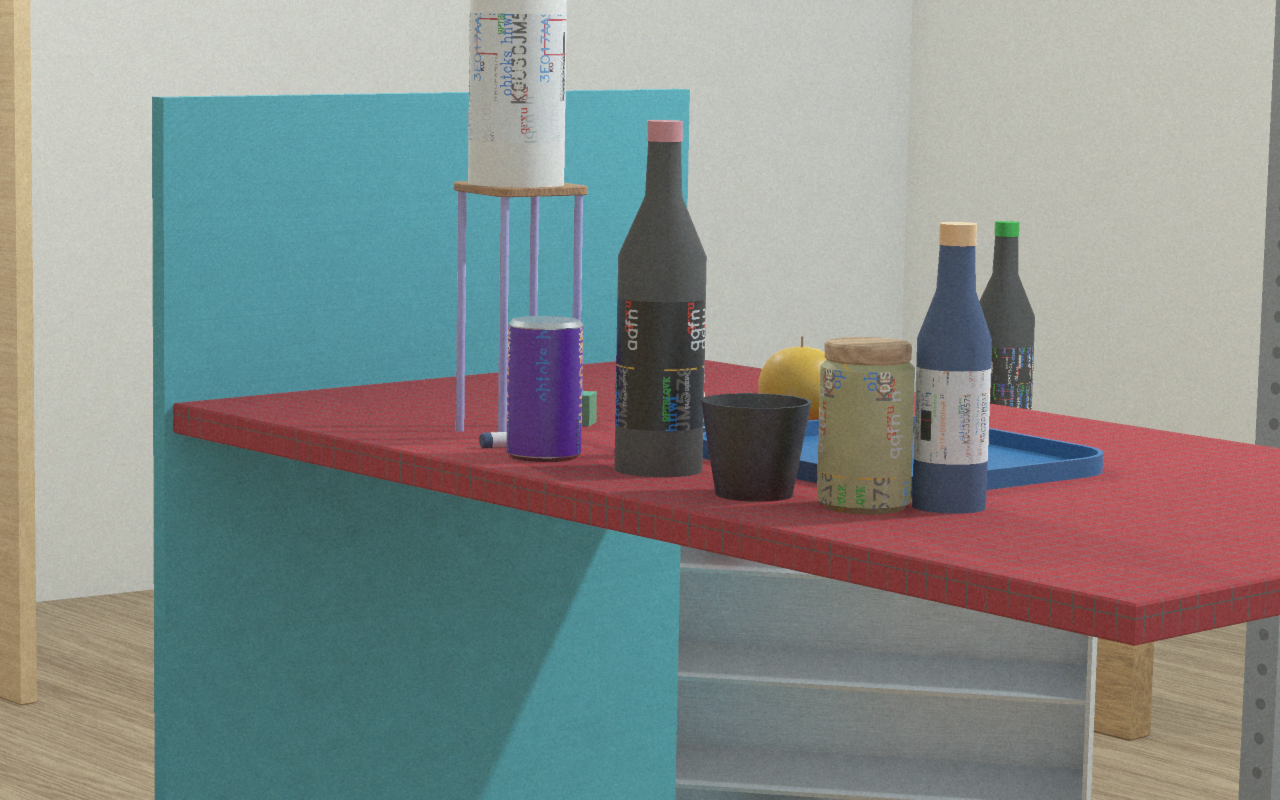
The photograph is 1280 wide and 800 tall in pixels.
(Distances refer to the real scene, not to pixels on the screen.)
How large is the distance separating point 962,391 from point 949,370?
20 millimetres

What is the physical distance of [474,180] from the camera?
2.752m

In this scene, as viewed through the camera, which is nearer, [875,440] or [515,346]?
[875,440]

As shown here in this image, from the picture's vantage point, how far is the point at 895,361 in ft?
7.904

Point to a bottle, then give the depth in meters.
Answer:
(952, 385), 2.420 meters

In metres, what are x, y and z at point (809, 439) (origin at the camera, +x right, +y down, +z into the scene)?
(0.156, 0.036, 2.791)

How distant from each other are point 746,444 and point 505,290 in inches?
14.60

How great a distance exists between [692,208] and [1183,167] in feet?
3.738

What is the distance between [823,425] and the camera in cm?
243.1

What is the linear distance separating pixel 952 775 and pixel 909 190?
11.819ft

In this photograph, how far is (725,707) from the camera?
3.995m

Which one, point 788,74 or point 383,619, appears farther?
point 788,74

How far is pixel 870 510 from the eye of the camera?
2419 millimetres

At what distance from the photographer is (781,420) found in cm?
245.6

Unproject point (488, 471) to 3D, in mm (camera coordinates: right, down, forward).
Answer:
(-130, 62, 2611)

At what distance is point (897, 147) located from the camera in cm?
730.8

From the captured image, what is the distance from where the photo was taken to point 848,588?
3.943m
